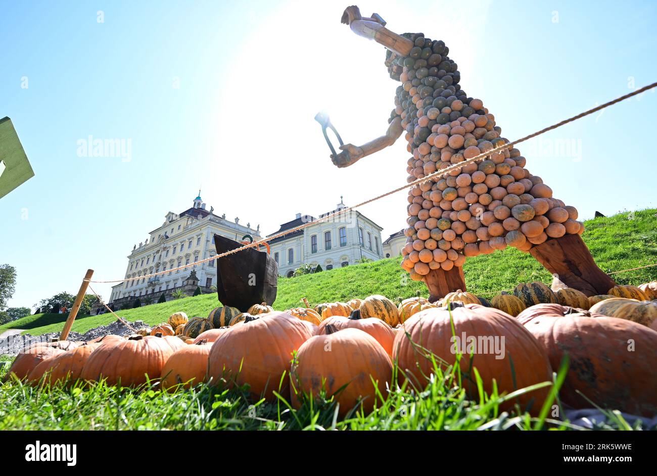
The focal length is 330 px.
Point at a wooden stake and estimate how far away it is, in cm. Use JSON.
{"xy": [76, 305], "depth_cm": 225.3}
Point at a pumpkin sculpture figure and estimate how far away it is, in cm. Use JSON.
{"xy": [469, 188], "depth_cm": 209.7}
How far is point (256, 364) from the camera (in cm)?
114.8
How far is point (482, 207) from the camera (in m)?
2.060
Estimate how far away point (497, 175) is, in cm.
207.0
